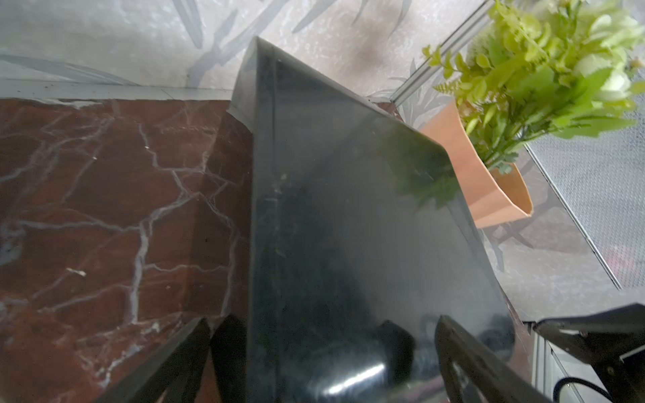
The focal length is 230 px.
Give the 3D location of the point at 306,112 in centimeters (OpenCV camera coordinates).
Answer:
(-0.8, -4.8, 13.0)

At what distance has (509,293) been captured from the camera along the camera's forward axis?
66.6 cm

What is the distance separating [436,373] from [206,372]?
4.21 inches

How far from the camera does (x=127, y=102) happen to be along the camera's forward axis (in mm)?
249

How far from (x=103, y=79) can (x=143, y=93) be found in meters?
0.04

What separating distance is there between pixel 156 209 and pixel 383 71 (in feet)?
1.87

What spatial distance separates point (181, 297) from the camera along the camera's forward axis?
0.686 feet

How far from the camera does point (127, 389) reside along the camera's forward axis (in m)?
0.06

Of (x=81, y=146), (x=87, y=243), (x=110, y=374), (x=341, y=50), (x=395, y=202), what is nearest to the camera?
(x=395, y=202)

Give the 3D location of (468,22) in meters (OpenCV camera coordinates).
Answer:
(0.362, -0.409, 0.553)

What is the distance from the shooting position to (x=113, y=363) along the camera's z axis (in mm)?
170

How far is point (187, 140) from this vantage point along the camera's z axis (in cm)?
27.1

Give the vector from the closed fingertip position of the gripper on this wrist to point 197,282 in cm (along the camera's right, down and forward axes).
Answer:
(-12.1, 2.4, 12.5)

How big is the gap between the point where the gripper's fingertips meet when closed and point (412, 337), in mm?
41

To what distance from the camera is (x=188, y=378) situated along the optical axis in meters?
0.08

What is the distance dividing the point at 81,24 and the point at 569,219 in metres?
0.91

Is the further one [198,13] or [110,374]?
[198,13]

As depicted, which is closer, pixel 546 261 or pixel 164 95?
pixel 164 95

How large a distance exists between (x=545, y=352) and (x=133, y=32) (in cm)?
102.0

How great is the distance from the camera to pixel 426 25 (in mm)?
500

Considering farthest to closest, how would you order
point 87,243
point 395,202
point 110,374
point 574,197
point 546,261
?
point 546,261 → point 574,197 → point 87,243 → point 110,374 → point 395,202

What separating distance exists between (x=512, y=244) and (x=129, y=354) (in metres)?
0.82

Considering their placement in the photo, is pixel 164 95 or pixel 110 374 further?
pixel 164 95

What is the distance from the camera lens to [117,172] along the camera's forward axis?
218mm

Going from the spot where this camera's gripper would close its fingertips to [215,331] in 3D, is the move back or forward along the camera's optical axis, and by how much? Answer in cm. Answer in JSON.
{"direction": "forward", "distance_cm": 2.5}

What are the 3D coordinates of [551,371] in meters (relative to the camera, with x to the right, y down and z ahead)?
(0.587, 0.407, 0.573)

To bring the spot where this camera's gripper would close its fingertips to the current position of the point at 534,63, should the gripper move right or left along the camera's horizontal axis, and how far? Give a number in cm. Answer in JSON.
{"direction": "right", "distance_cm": 20.9}
